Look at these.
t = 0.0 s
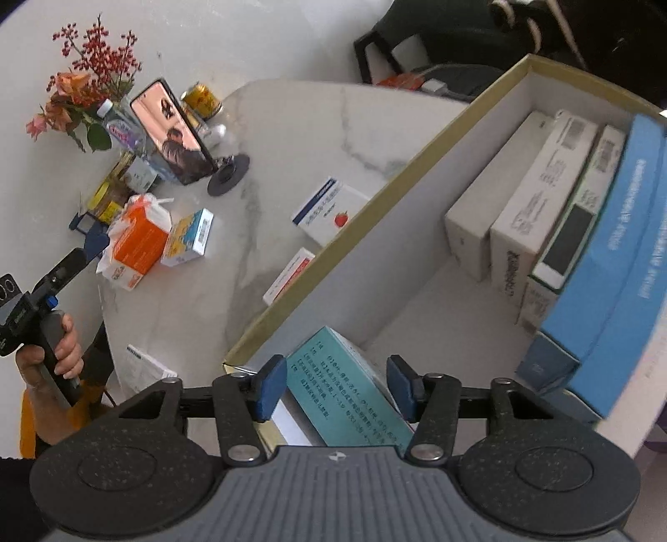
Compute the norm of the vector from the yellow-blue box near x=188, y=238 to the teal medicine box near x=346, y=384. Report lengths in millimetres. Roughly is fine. 333
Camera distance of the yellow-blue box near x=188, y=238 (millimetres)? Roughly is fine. 388
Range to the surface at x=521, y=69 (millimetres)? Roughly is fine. 152
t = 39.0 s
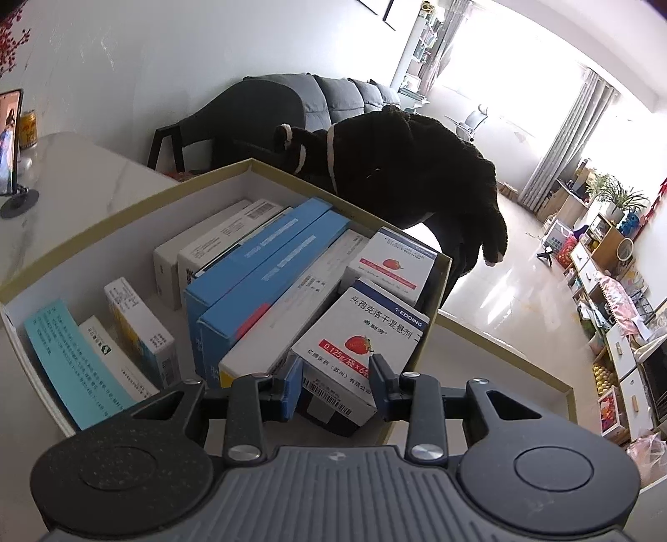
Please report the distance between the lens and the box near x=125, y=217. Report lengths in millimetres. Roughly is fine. 203
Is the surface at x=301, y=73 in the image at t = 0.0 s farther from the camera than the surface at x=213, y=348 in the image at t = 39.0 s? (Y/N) Y.
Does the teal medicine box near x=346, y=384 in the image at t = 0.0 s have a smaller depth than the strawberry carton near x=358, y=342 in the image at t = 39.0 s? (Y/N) Y.
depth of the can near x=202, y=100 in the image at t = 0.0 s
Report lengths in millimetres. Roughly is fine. 559
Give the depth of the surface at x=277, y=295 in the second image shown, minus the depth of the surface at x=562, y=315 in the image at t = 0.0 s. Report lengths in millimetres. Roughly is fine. 104
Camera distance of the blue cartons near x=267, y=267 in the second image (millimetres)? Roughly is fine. 212
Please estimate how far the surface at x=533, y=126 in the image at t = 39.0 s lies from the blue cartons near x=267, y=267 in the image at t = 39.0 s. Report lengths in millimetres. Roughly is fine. 4854
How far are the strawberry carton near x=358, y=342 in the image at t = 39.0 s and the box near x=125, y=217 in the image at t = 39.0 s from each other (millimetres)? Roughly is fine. 203
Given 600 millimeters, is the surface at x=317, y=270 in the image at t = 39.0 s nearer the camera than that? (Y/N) Y.
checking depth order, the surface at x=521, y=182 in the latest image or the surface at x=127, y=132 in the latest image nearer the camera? surface at x=127, y=132 in the latest image
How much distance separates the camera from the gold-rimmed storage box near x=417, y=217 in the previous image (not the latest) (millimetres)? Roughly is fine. 178
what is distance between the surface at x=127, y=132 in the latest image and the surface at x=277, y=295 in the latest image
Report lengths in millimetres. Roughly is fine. 968
